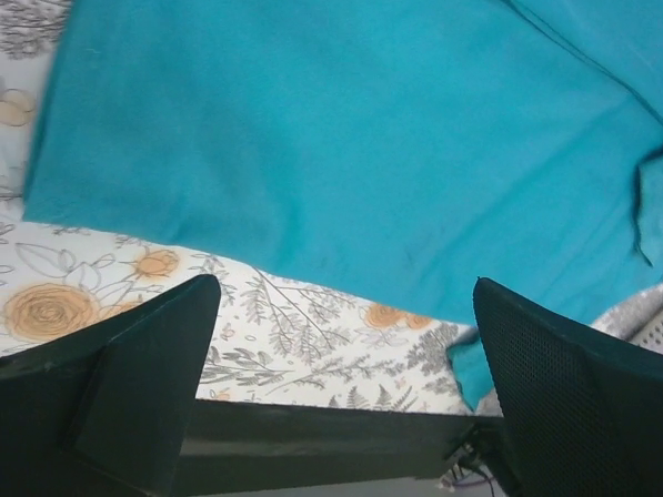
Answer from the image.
<question>How far do the fingertips need to slide left or right to match up with the teal cloth near (373,131)? Answer in a sentence.</question>
<answer>The arm's lateral step to align the jaws with the teal cloth near (373,131) is 0.015 meters to the right.</answer>
<question>Need depth of the teal cloth near (373,131) from the camera. Answer in a sentence.</question>
<answer>From the lens, the teal cloth near (373,131) is about 0.229 meters away.</answer>
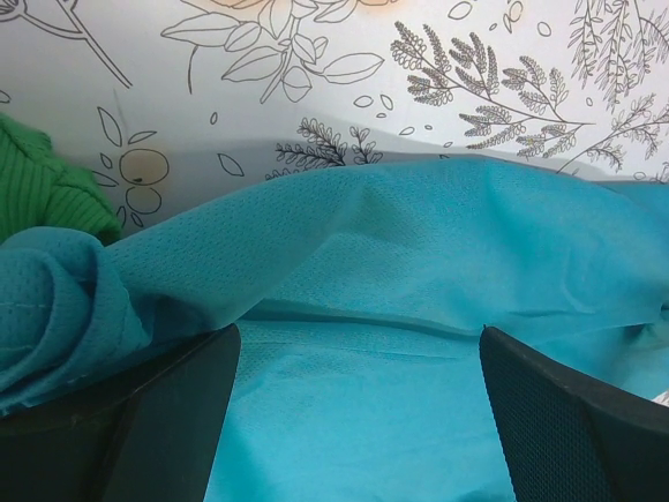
<question>How far do the fingertips need to slide left or right to match up with the teal cloth near (362,277)? Answer in a sentence.</question>
<answer>The arm's lateral step to align the jaws with the teal cloth near (362,277) is 0.002 meters to the right.</answer>
<question>Need depth of the teal cloth near (362,277) from the camera. Answer in a sentence.</question>
<answer>From the lens, the teal cloth near (362,277) is about 0.178 meters away.</answer>
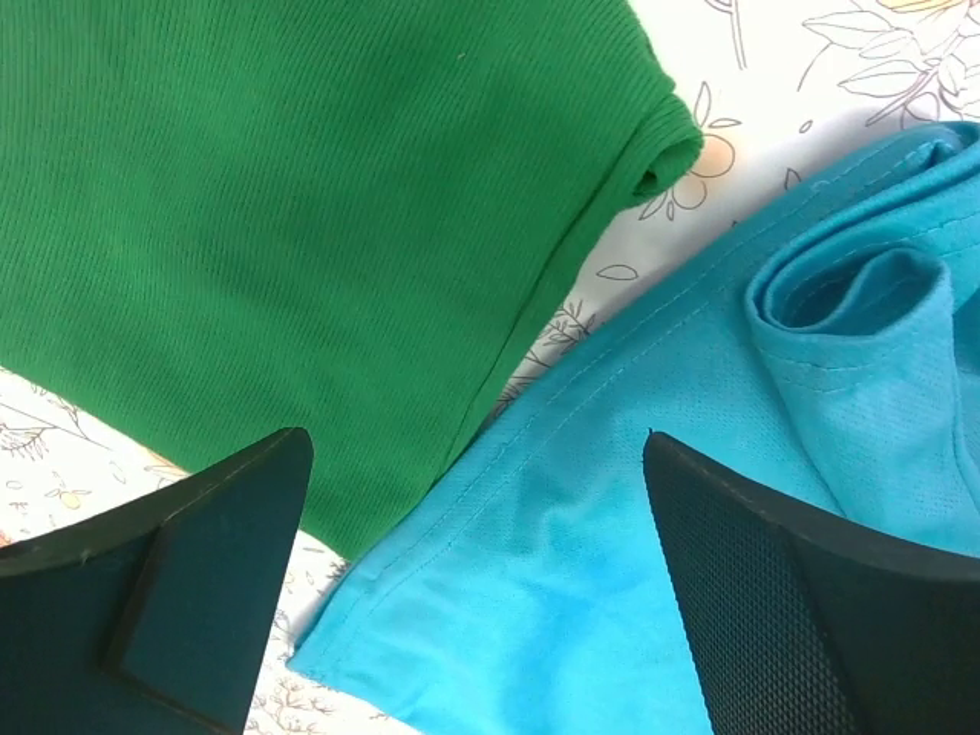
<question>How far do the fingertips need to slide left or right to match up with the teal cloth near (807,352)? Answer in a sentence.</question>
<answer>The arm's lateral step to align the jaws with the teal cloth near (807,352) is 0.085 meters to the right.</answer>
<question>Need depth of the teal cloth near (807,352) from the camera. Answer in a sentence.</question>
<answer>From the lens, the teal cloth near (807,352) is about 0.151 meters away.</answer>
